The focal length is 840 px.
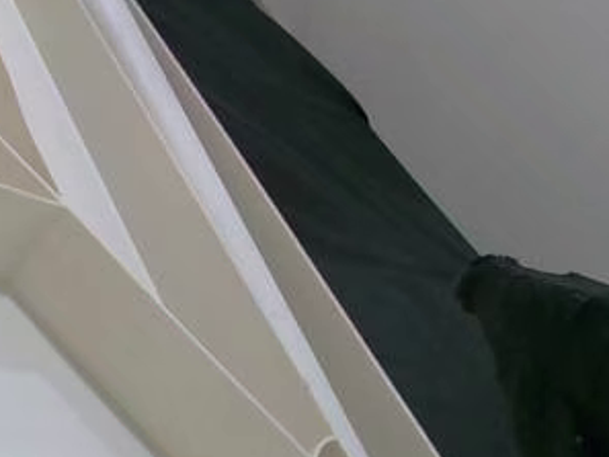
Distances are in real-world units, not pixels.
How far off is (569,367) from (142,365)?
0.506ft

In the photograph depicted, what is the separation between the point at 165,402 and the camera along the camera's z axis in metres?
0.23

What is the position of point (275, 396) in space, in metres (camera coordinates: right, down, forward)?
(-0.009, 0.049, 0.251)

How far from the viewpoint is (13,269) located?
220mm

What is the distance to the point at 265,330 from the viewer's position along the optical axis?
260mm

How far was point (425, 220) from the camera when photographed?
0.63 meters

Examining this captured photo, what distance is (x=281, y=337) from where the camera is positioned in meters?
0.26

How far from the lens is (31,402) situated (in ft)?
0.66

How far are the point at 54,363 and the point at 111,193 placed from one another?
9.3 centimetres

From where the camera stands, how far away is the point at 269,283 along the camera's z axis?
0.919ft

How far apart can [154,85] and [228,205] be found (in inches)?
2.48

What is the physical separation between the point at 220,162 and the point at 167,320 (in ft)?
0.34

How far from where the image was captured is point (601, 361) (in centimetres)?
8.4

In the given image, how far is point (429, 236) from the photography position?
591mm

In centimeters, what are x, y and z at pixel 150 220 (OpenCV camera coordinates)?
(-5.3, -0.3, 28.6)

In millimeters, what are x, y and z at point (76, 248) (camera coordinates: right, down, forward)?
(-62, 6, 223)

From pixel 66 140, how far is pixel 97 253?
0.09 meters
